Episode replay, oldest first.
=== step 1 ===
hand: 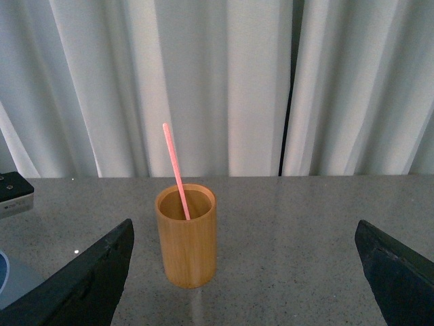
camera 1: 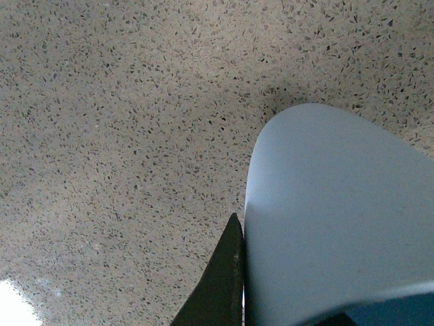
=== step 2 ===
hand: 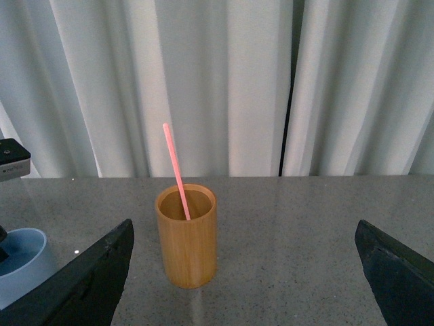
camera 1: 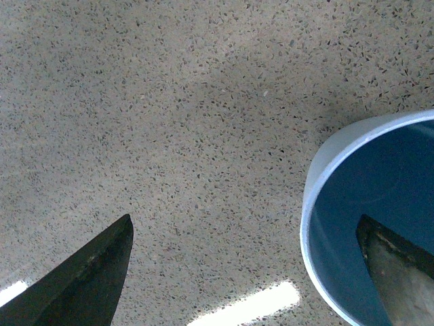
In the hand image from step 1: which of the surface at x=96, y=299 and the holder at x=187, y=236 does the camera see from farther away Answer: holder at x=187, y=236
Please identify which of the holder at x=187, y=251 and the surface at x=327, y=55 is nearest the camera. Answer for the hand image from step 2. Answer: holder at x=187, y=251
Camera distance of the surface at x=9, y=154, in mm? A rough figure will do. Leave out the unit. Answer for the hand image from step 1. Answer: 638
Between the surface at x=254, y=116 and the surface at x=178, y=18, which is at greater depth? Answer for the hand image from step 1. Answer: surface at x=254, y=116
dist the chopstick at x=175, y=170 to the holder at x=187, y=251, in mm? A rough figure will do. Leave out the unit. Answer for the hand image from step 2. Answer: 111
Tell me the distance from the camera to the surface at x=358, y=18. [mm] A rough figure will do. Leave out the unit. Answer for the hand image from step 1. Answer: 494
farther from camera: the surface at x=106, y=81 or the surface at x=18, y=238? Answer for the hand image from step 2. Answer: surface at x=106, y=81
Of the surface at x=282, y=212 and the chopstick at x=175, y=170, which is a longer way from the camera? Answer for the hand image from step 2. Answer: surface at x=282, y=212
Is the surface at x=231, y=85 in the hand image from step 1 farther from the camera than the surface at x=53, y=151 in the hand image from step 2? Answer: No
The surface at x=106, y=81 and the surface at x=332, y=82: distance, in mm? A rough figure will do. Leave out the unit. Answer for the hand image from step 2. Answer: 468
